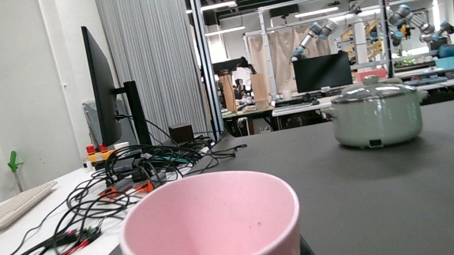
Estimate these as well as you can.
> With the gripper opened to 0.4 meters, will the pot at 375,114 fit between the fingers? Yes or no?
yes
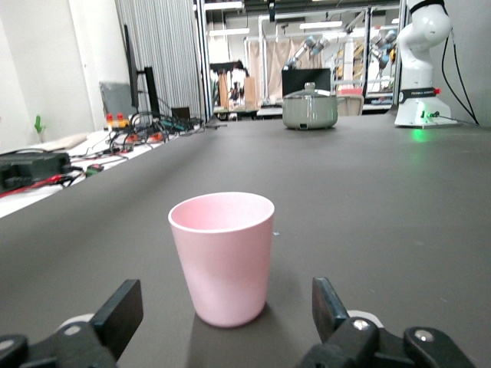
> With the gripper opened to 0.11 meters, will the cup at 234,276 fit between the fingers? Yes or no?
yes
